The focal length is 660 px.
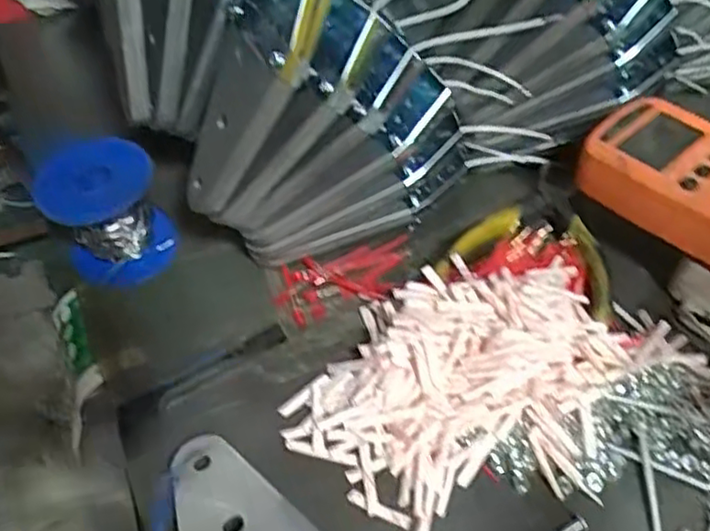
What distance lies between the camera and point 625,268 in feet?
1.26

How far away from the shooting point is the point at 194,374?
0.35 metres

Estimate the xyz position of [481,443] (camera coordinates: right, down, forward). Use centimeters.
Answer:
(6.1, 8.6, 31.9)

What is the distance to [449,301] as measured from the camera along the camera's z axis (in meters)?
0.34

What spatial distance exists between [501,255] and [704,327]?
0.388ft

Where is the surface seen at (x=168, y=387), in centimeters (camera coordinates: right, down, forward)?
(-9.9, 6.5, 35.1)

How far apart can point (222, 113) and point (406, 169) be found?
10.3 centimetres

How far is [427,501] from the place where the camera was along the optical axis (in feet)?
1.00

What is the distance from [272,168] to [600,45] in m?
0.20

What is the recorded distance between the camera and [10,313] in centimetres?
125.4

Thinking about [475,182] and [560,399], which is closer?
[560,399]

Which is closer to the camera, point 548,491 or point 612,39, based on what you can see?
point 548,491

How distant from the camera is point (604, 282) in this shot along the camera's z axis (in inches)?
13.94

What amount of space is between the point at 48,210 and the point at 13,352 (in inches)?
37.97

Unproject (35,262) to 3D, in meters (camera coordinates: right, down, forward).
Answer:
(-0.679, -0.006, 1.415)

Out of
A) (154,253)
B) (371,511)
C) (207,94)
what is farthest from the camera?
(154,253)

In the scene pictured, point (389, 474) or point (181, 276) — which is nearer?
point (389, 474)

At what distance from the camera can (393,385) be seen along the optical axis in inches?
13.01

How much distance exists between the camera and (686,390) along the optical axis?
33.1 cm

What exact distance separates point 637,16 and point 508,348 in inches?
8.06

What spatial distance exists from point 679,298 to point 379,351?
17.1 cm

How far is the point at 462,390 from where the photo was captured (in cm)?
32.5

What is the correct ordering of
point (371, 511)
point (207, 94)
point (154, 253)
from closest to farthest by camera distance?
point (371, 511) → point (207, 94) → point (154, 253)
